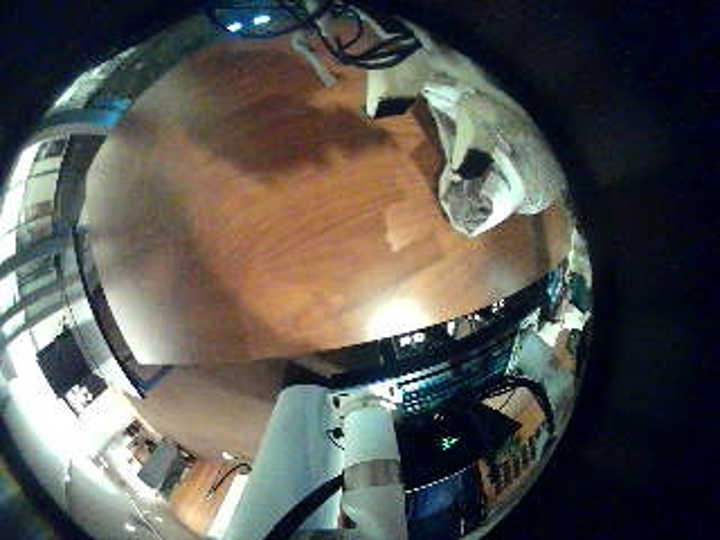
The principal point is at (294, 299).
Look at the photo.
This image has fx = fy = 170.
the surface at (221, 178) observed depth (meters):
0.151
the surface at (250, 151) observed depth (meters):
0.136
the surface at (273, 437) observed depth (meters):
0.748
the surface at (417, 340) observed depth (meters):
0.268
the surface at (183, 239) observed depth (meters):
0.185
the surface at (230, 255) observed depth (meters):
0.180
